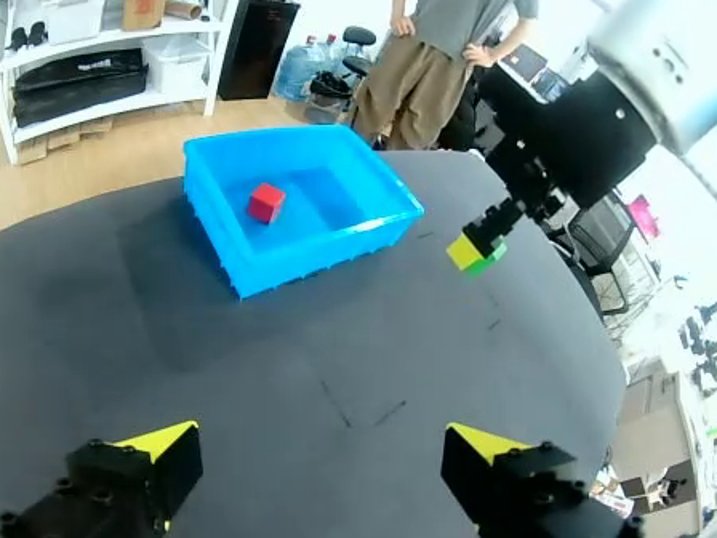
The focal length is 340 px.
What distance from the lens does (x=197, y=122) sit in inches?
58.80

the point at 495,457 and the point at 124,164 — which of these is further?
the point at 124,164

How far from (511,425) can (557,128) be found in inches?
13.37

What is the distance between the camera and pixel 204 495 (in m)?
0.190

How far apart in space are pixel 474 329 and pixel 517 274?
7.83 inches

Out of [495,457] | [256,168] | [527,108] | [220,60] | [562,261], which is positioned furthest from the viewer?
[220,60]

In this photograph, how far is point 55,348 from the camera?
0.632ft

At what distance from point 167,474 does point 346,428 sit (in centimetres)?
22.6

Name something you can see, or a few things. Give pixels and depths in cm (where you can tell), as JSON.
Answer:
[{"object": "held green cube", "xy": [474, 266], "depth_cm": 25.5}, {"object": "box", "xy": [303, 242]}, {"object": "red cube", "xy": [266, 202], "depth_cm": 34.1}]

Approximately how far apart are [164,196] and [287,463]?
30.8 cm

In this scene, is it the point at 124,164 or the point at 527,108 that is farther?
the point at 124,164

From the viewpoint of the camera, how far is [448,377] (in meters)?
0.354

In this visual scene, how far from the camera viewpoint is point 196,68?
4.330 ft

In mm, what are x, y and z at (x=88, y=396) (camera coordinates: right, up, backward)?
(-212, -96, -189)

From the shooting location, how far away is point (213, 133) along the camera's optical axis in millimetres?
1490

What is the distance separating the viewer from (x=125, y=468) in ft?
0.176

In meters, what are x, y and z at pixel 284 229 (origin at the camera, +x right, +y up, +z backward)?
(-0.082, 0.044, -0.366)

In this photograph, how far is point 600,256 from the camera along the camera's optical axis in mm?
1286
